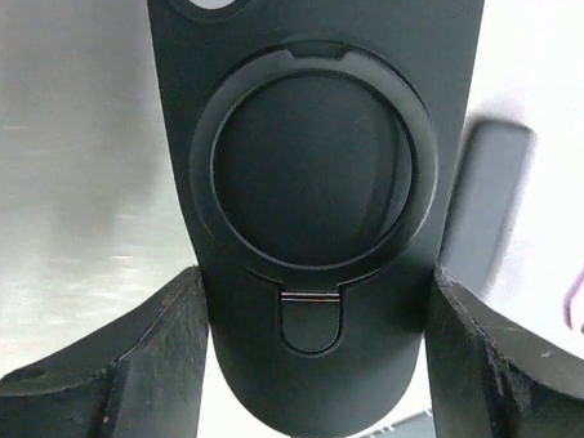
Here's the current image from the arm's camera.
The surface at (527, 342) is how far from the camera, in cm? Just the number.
8.8
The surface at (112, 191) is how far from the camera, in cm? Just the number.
17.2
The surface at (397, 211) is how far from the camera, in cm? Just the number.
11.8
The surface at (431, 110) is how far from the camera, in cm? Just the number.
10.8
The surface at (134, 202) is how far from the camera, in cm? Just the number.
17.8
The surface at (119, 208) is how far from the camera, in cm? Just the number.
17.5
